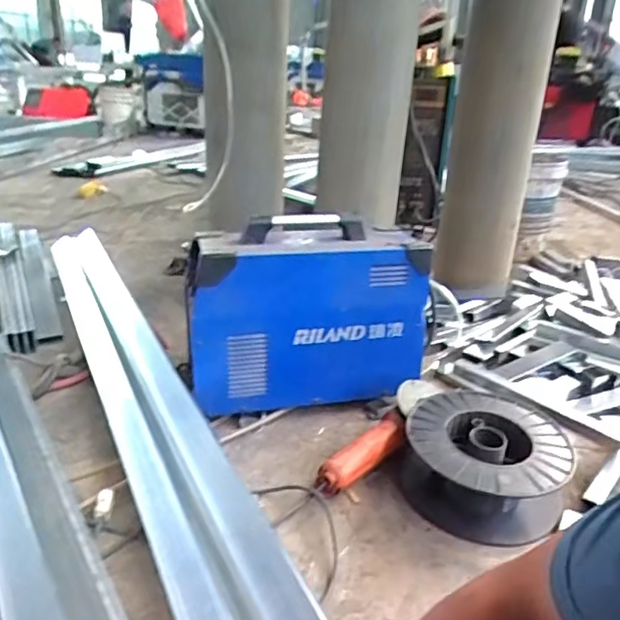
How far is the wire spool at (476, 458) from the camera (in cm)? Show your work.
Opposite edges: (400, 467), (575, 467)
Physical size ~ 29.1 cm
Size in pixels = 575 - 400 = 175 px
Focal length ~ 570 px
Distance from the camera = focal length * physical size / size in pixels = 570 * 29.1 / 175 = 94.8 cm
